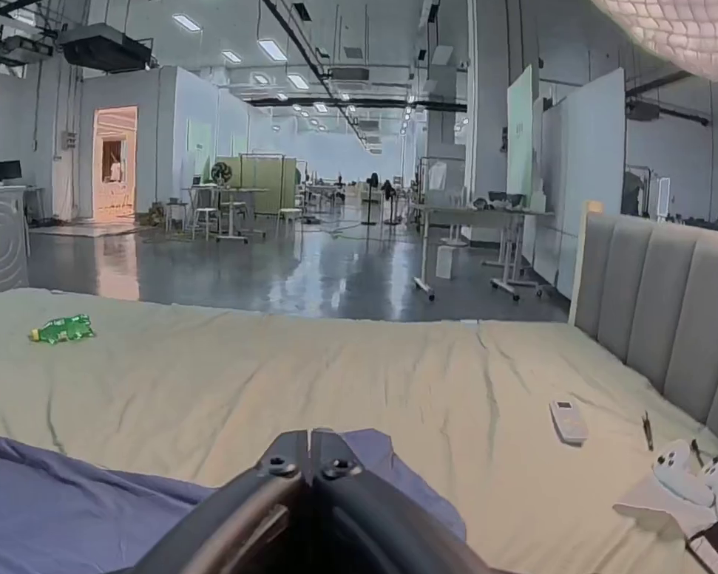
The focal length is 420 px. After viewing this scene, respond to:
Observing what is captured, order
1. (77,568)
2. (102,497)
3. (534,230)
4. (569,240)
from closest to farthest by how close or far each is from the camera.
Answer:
(77,568) → (102,497) → (569,240) → (534,230)

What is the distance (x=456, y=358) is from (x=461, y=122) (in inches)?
294.24

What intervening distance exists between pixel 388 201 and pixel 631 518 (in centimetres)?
752.8

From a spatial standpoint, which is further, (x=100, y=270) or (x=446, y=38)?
(x=446, y=38)

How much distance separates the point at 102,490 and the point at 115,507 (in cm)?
3.6

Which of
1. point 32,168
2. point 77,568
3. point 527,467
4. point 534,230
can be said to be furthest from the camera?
point 32,168

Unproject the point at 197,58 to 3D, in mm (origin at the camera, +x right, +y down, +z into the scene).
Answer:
(-3211, -4652, 7249)

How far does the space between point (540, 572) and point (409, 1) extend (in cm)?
902.1

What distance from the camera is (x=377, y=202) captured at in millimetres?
7599

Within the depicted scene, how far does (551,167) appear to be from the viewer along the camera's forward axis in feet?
12.574

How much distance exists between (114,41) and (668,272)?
788.0cm

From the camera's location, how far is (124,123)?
675.1 centimetres

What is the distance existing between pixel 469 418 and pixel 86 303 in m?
1.193

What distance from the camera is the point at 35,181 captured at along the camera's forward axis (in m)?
6.202

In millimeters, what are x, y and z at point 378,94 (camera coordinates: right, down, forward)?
(461, -3823, 7778)

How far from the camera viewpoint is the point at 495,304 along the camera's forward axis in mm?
3267

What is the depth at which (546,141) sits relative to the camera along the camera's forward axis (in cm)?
395.8

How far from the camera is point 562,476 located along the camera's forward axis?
544mm

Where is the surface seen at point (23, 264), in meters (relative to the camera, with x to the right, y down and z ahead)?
(-2.432, -0.128, 2.393)

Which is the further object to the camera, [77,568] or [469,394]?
[469,394]

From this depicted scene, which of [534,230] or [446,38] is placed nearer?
[534,230]

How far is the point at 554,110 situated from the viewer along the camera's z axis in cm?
367.3

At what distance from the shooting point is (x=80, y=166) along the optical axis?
669.8 cm
